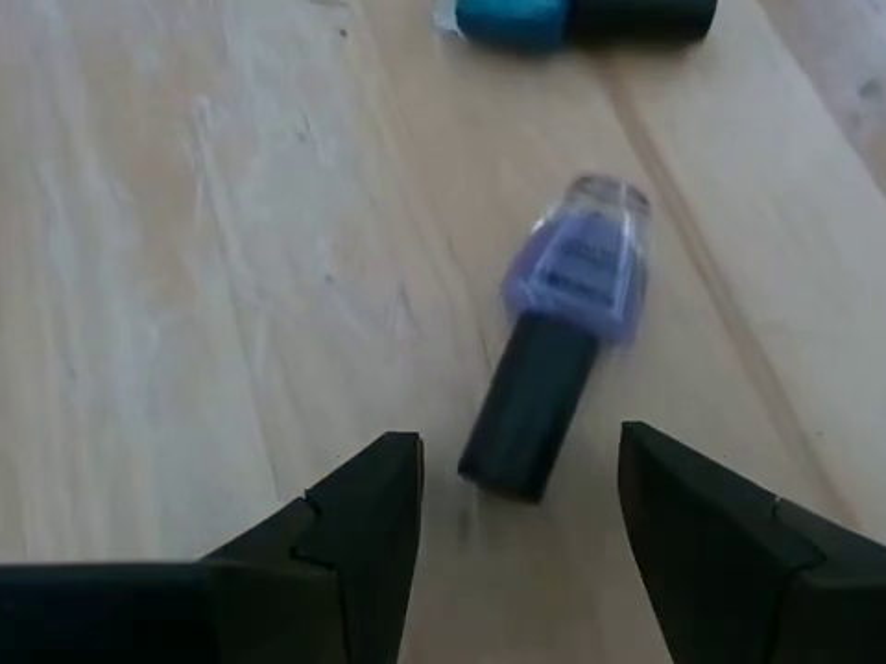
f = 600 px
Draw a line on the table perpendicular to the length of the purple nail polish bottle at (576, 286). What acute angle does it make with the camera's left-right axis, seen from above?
approximately 33 degrees

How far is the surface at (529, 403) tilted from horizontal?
approximately 16 degrees

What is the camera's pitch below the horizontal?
approximately 70 degrees

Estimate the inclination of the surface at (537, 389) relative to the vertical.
approximately 73 degrees

